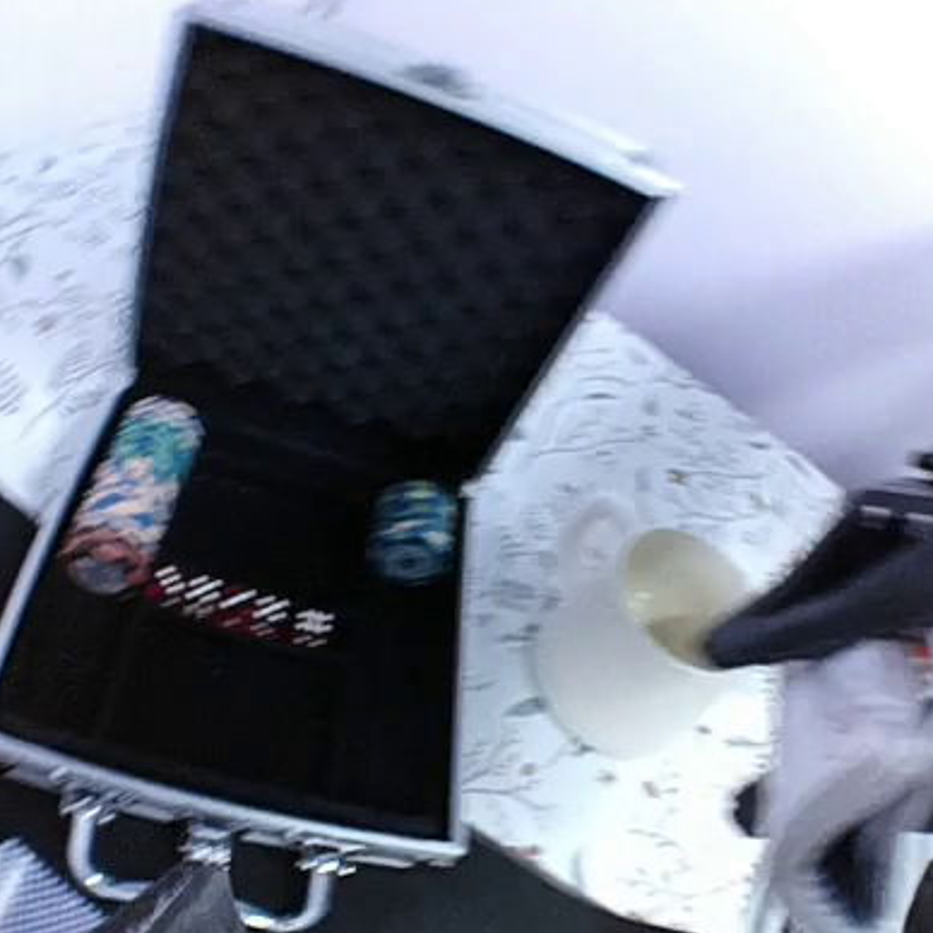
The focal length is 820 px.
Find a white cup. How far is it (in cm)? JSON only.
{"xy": [628, 679], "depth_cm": 37.7}
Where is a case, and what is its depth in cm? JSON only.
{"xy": [381, 241], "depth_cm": 33.7}
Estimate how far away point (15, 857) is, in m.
0.243
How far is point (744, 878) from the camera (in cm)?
40.2
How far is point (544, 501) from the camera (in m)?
0.522
